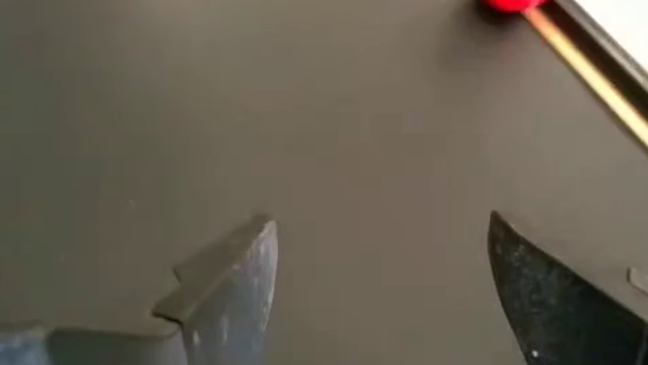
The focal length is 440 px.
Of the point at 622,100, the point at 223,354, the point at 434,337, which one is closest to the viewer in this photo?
the point at 223,354

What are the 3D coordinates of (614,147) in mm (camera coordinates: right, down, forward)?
(216, -26, 317)

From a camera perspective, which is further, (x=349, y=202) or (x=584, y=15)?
(x=584, y=15)

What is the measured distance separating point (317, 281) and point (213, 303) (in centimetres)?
18.3

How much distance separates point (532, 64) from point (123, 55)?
316 mm

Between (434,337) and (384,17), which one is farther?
(384,17)

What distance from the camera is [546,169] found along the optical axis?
301 mm

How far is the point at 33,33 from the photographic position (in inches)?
12.21

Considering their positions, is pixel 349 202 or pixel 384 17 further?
pixel 384 17

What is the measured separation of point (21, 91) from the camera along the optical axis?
0.286 metres

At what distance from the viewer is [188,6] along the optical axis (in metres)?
0.341

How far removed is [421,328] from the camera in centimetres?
24.1

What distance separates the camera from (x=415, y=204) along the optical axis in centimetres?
27.7

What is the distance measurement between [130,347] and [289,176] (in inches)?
9.06

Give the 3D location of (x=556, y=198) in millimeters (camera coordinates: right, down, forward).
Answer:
(156, 10, 291)

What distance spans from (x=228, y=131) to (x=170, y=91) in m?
0.051

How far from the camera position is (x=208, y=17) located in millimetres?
337

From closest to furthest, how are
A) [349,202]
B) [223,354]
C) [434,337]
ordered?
[223,354] → [434,337] → [349,202]

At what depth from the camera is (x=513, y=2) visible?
0.355 metres

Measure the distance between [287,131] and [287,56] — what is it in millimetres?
68

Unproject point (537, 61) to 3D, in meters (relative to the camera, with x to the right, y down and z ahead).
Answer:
(0.176, -0.100, 0.353)

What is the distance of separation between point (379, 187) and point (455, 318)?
89mm

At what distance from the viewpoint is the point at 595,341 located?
6.7cm
